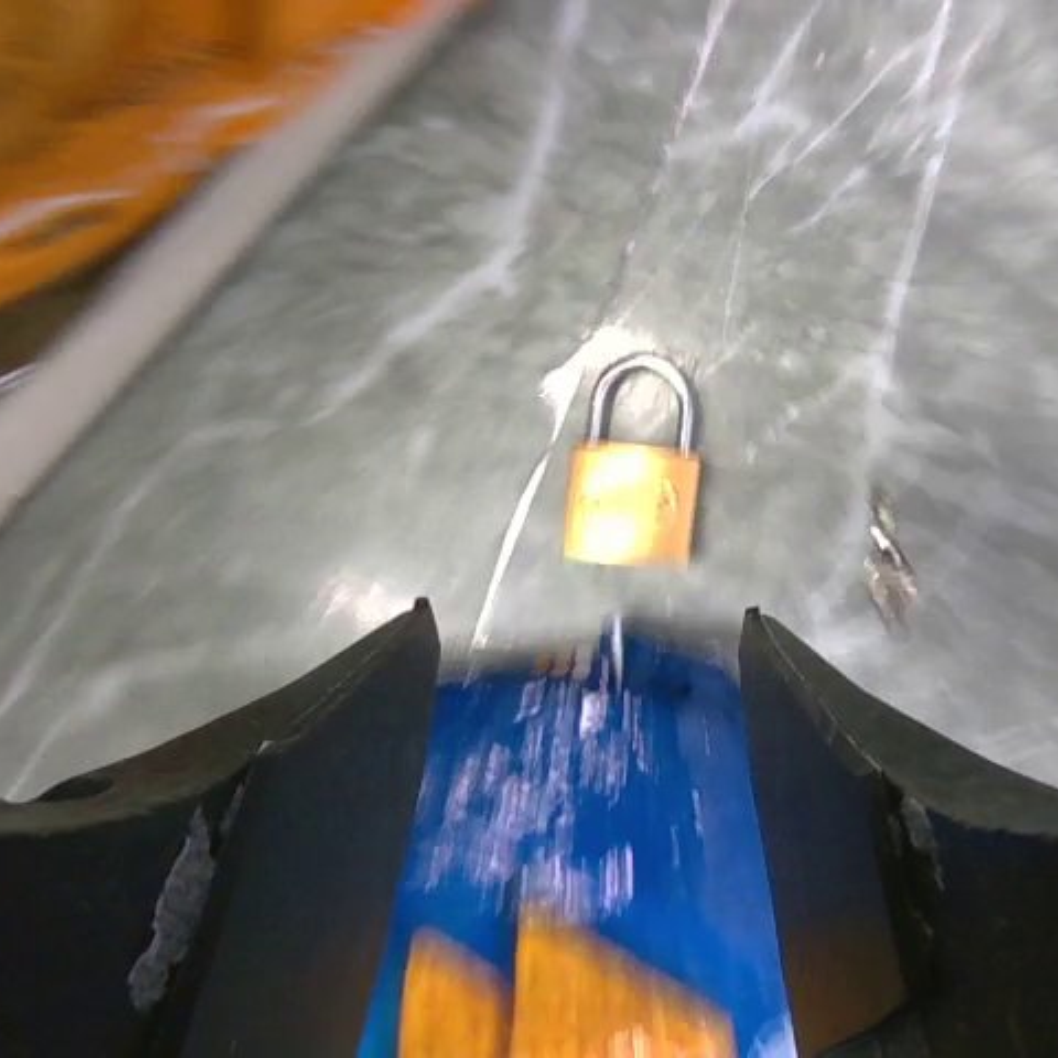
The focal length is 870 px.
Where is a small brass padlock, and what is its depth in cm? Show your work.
Location: (631, 474)
Edges: (626, 565), (647, 350)
Size in the image = sqrt((647 - 626)**2 + (565 - 350)**2) = 216 px
True size ~ 6.2 cm
Distance from the camera = focal length * true size / size in the image = 870 * 6.2 / 216 = 25.0 cm
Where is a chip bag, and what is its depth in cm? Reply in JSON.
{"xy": [600, 772], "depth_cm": 22.5}
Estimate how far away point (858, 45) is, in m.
0.23
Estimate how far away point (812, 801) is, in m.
0.09
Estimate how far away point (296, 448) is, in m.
0.27
